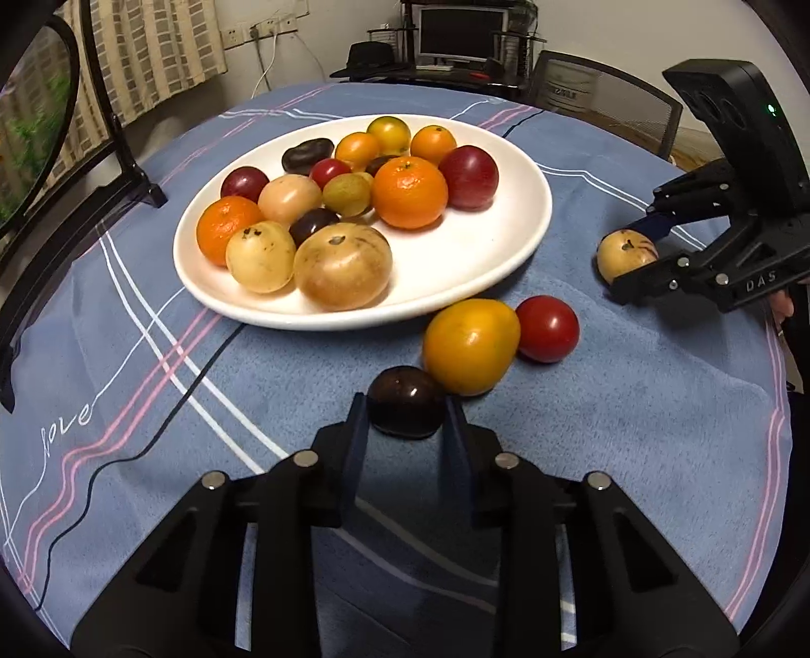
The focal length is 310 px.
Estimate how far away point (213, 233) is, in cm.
14.6
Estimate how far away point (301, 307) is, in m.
0.15
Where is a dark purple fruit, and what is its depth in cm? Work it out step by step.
Position in the image: (406, 401)
Edge pixels: (367, 402), (444, 402)
Apparent span = 444 - 367 = 77 px
Actual span: about 2.9 cm
Depth = focal length * actual span / apparent span = 310 * 2.9 / 77 = 11.7 cm
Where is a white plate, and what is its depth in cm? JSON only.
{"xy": [445, 263], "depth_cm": 16.8}
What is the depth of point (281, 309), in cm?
14.5
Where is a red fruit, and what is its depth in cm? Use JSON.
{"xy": [468, 167], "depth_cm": 17.2}
